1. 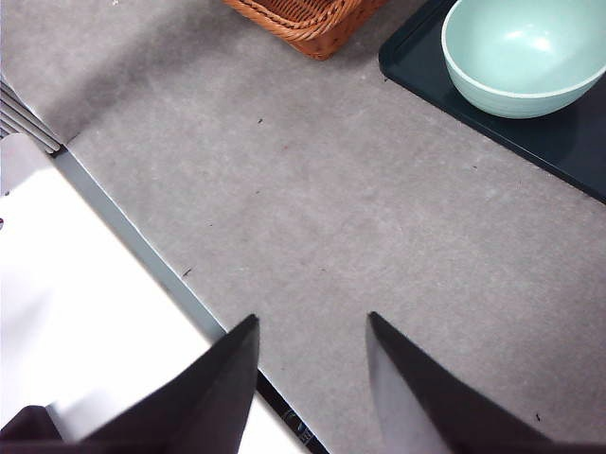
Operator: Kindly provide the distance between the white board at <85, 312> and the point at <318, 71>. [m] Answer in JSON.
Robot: {"estimate_m": 0.300}
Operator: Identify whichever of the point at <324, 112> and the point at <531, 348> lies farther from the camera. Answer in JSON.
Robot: {"estimate": "point at <324, 112>"}
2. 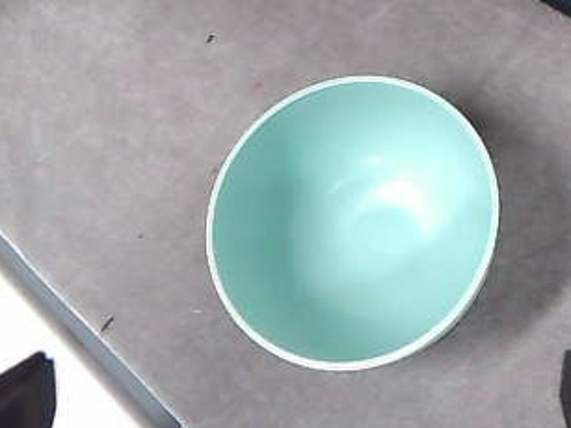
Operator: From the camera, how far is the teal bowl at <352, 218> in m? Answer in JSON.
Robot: {"estimate_m": 0.376}
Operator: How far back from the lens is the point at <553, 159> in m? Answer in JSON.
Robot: {"estimate_m": 0.359}
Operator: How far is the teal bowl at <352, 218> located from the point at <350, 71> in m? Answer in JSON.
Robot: {"estimate_m": 0.079}
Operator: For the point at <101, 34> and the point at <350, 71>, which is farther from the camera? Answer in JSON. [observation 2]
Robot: {"estimate": "point at <101, 34>"}
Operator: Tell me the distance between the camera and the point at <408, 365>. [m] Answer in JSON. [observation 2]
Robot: {"estimate_m": 0.357}
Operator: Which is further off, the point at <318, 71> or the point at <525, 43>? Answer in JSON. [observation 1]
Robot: {"estimate": "point at <318, 71>"}
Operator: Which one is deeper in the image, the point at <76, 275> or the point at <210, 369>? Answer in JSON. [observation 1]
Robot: {"estimate": "point at <76, 275>"}
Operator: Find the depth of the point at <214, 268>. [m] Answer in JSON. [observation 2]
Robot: {"estimate_m": 0.327}
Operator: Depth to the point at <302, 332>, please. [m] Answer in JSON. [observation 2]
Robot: {"estimate_m": 0.338}
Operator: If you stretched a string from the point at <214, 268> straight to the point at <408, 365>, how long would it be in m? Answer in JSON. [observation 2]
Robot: {"estimate_m": 0.095}
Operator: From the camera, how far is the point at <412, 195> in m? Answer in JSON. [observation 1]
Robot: {"estimate_m": 0.337}
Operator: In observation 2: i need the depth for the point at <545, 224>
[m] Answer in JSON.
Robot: {"estimate_m": 0.352}
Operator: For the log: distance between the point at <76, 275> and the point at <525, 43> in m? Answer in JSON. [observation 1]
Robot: {"estimate_m": 0.431}
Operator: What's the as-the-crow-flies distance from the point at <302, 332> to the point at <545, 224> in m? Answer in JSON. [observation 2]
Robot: {"estimate_m": 0.113}
